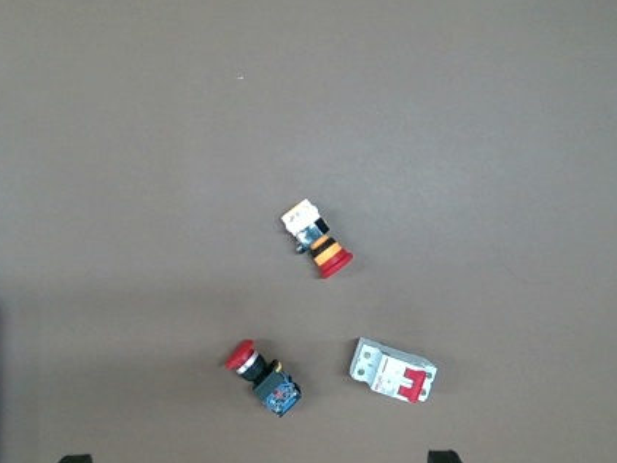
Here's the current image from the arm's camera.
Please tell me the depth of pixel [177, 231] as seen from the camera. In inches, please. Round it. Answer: 23 inches
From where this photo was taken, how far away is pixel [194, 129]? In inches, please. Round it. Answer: 23 inches
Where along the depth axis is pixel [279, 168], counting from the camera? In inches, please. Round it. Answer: 23 inches
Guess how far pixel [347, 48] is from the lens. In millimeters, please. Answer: 582 millimeters
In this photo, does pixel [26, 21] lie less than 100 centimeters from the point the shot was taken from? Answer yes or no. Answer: yes
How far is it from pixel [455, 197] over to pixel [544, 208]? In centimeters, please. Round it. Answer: 9 centimeters
